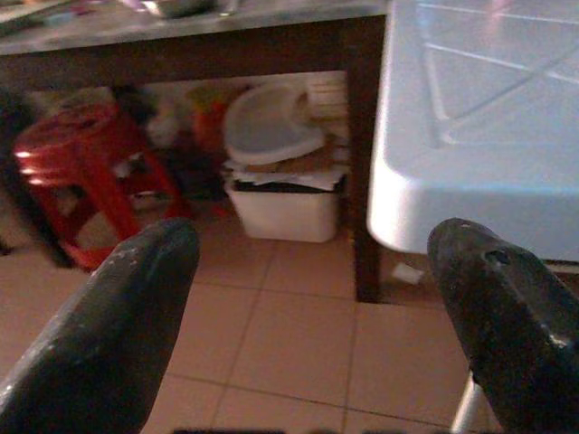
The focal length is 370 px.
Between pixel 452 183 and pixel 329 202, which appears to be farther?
pixel 329 202

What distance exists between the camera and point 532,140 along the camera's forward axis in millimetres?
170

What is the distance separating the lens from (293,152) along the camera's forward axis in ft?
3.136

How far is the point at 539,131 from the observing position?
175mm

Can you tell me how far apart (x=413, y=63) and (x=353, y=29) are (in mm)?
267

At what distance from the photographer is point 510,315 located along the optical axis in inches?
2.60

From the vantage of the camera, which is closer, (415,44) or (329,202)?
(415,44)

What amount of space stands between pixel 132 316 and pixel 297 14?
1.703ft

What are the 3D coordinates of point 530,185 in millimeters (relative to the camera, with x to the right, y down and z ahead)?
(94, -12, 145)

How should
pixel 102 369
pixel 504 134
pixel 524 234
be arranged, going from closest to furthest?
1. pixel 102 369
2. pixel 524 234
3. pixel 504 134

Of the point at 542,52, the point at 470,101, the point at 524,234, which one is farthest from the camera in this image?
the point at 542,52

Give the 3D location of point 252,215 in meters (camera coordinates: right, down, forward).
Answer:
(-0.114, -0.004, 1.058)

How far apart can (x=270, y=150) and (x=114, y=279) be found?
3.030 feet

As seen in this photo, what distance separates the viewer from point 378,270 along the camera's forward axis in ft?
2.758

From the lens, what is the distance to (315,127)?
99.7cm

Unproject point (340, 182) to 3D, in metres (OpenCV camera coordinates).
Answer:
(0.120, -0.086, 0.919)

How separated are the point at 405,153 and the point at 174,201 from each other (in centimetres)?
109.1

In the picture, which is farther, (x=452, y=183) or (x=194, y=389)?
(x=194, y=389)

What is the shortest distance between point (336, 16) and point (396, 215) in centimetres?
41.3

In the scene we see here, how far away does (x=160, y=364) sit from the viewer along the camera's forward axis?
76mm

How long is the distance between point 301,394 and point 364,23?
2.387ft

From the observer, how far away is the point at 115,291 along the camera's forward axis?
0.063 meters

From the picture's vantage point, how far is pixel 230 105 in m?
1.151
